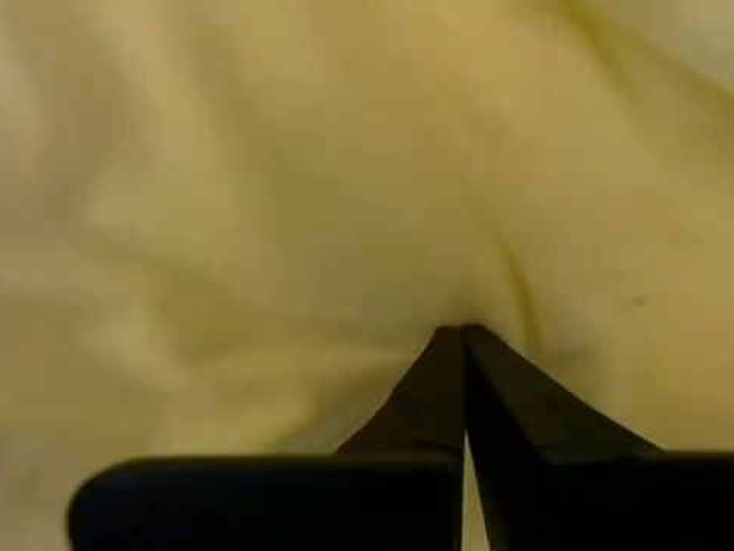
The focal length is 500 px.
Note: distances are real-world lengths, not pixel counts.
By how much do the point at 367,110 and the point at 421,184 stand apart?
0.057ft

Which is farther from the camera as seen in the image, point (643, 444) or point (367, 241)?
point (367, 241)

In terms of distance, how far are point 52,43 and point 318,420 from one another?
0.088 meters

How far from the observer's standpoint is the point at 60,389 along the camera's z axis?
0.109m

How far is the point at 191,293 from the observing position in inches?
4.12

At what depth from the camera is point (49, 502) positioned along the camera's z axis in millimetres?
113

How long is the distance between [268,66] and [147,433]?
0.260ft

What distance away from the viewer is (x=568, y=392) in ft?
0.233

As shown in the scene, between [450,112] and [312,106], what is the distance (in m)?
0.027

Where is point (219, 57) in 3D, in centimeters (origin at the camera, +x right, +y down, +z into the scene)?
(-2.7, -4.1, 9.6)

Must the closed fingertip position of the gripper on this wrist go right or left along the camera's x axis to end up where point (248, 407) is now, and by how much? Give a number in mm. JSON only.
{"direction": "left", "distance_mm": 45}

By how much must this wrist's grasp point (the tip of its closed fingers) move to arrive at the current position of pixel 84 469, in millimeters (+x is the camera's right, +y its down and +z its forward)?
(-81, 23, 4)

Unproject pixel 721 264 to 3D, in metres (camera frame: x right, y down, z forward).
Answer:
(0.075, -0.002, 0.099)

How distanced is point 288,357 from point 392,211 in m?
0.037

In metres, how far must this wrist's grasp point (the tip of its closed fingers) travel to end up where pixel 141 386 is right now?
0.068

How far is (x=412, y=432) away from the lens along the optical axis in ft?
0.205

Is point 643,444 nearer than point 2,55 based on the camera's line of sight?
Yes

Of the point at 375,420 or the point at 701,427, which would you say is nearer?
the point at 375,420

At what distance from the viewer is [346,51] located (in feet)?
0.311

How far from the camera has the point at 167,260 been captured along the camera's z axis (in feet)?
0.340

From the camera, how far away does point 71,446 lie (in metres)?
0.111

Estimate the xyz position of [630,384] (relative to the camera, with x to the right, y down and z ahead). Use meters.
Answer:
(0.058, 0.024, 0.103)

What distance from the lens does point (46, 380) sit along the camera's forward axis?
0.356 feet

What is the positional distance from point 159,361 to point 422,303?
5.6 cm
